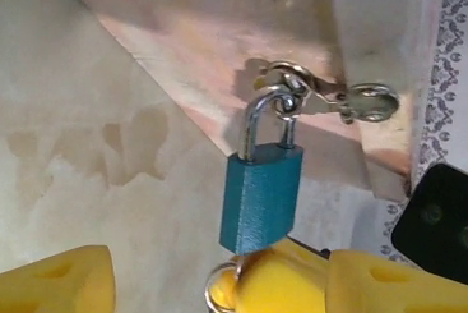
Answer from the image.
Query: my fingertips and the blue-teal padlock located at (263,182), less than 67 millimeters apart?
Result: yes
